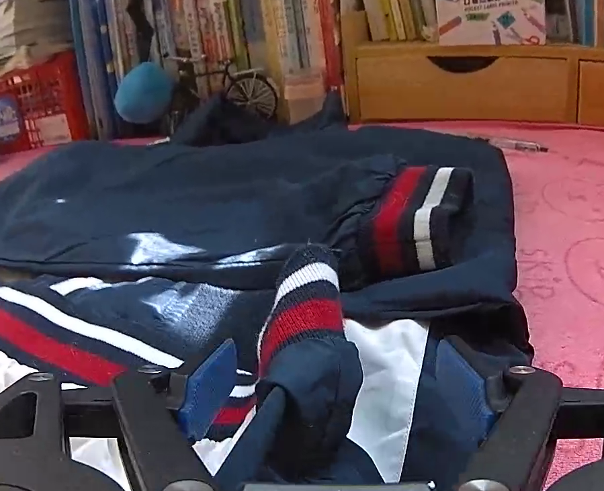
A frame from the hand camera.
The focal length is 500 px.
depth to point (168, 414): 3.1 in
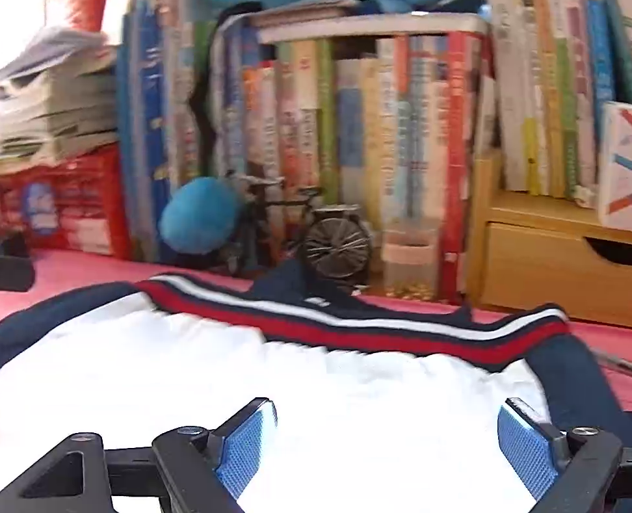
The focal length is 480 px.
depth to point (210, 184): 17.8 in
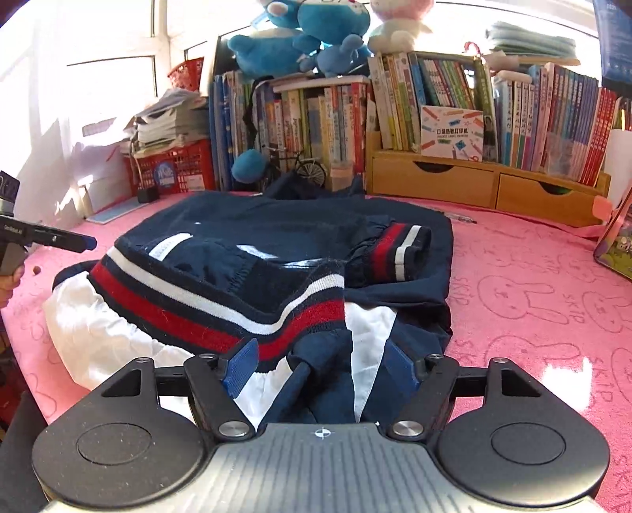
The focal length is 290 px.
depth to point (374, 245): 11.5 in
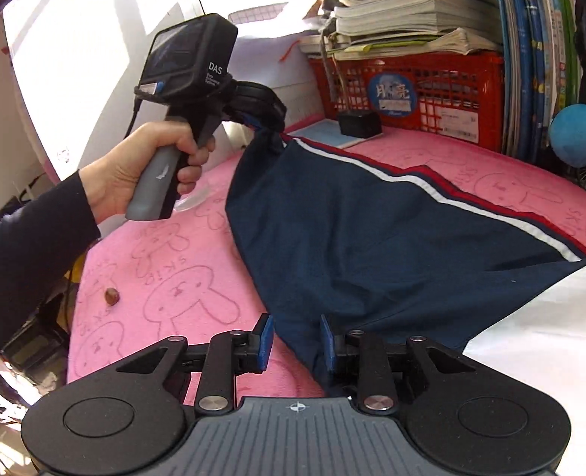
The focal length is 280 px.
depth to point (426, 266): 7.0 in
